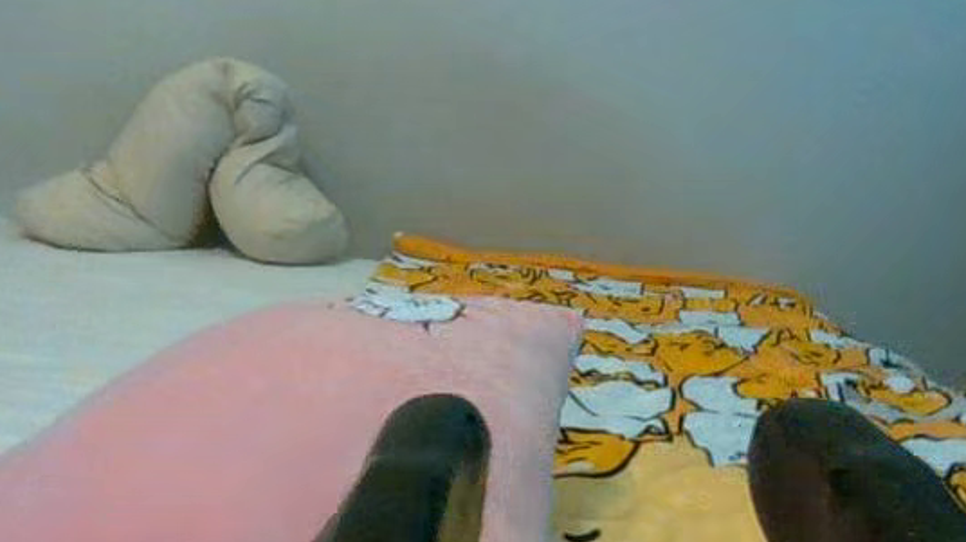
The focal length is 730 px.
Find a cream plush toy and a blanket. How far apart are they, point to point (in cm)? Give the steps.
Cream plush toy: pixel (209, 134), depth ≈ 111.6 cm
Blanket: pixel (685, 355), depth ≈ 95.3 cm
Difference across the image ≈ 78.3 cm
Depth difference = 111.6 − 95.3 = 16.3 cm
Distance = √(difference across the image² + depth difference²) = √(78.3² + 16.3²) = 80.0 cm
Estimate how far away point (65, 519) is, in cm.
22.3
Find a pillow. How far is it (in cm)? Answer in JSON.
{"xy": [154, 514], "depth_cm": 22.3}
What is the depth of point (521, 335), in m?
0.425
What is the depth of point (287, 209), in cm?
113.4
